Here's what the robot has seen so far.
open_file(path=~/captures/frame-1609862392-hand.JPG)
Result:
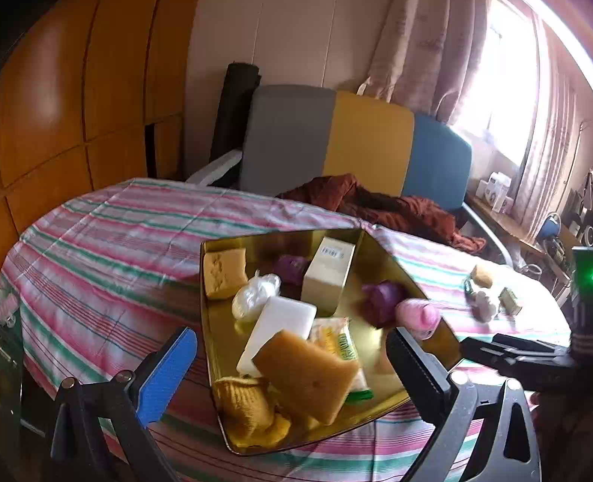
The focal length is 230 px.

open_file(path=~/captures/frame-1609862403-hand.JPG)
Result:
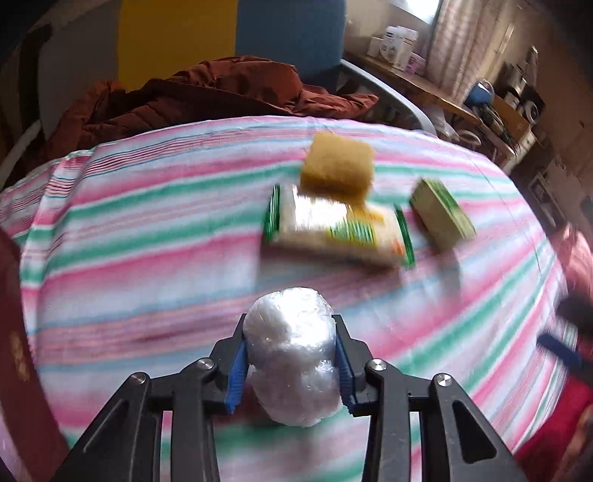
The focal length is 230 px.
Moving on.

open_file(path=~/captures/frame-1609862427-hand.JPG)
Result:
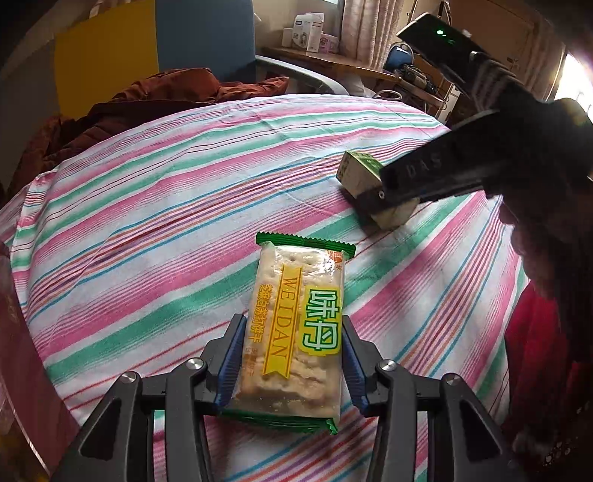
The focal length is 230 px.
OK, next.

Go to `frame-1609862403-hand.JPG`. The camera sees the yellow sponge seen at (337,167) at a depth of 6 inches.
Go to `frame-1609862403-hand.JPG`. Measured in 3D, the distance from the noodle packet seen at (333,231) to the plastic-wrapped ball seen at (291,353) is 3 inches.
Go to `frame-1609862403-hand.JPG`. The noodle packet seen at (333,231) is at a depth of 6 inches.
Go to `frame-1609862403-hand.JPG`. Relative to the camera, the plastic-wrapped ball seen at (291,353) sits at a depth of 3 inches.
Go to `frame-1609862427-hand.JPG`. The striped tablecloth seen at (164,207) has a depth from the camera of 6 inches.
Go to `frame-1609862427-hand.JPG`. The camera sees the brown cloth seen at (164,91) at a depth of 13 inches.
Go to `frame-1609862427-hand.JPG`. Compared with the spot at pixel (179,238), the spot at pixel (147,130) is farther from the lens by 4 inches.
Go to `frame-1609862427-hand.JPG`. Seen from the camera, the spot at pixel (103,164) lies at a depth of 7 inches.
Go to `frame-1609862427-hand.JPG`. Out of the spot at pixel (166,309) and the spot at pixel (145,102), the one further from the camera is the spot at pixel (145,102).
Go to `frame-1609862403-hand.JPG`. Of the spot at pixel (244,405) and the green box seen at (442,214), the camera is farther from the green box seen at (442,214).
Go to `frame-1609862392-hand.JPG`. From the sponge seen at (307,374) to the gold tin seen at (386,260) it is 10 inches.
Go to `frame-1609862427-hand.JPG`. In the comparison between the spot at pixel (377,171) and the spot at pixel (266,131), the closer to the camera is the spot at pixel (377,171).
